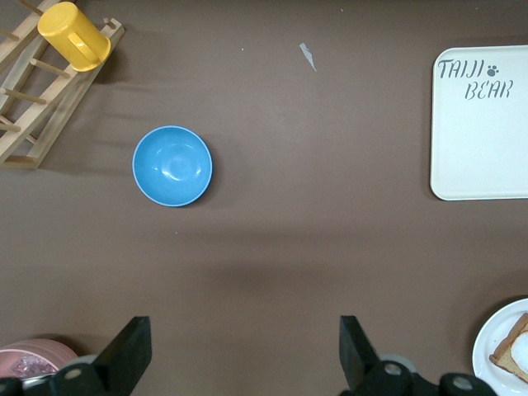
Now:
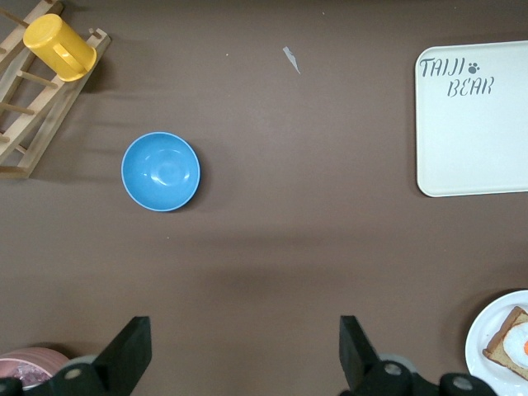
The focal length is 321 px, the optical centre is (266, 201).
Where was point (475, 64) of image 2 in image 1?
[494, 67]
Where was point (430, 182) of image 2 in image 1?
[443, 185]
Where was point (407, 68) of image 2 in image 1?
[425, 69]
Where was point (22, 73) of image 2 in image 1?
[36, 62]
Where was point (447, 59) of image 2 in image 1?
[466, 61]
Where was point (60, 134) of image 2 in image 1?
[71, 124]
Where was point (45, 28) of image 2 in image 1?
[61, 16]
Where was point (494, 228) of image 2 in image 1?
[506, 234]
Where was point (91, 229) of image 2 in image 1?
[99, 222]
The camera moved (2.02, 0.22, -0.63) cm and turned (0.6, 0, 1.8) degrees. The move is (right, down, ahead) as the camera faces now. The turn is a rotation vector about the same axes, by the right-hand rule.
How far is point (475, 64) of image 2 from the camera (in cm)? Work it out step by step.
Match in image 1: (494, 67)
Lens distortion: small
Corrected for the turn = (494, 67) rotated by (-0.6, 0, -1.8) degrees = (489, 64)
Shift in x = 489 - 475 = 14 px
Pixels from centre = 489 - 266 = 223 px
Depth = (focal length × move right - pixels from centre × move ahead) / shift = (321 × 2.02 - 223 × (-0.63)) / 14 = (648.42 - (-140.49)) / 14 = 788.91 / 14 = 56.4 cm
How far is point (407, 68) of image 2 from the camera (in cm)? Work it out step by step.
Match in image 1: (425, 69)
Lens distortion: small
Corrected for the turn = (425, 69) rotated by (-0.6, 0, -1.8) degrees = (420, 68)
Shift in x = 420 - 407 = 13 px
Pixels from centre = 420 - 266 = 154 px
Depth = (focal length × move right - pixels from centre × move ahead) / shift = (321 × 2.02 - 154 × (-0.63)) / 13 = (648.42 - (-97.02)) / 13 = 745.44 / 13 = 57.3 cm
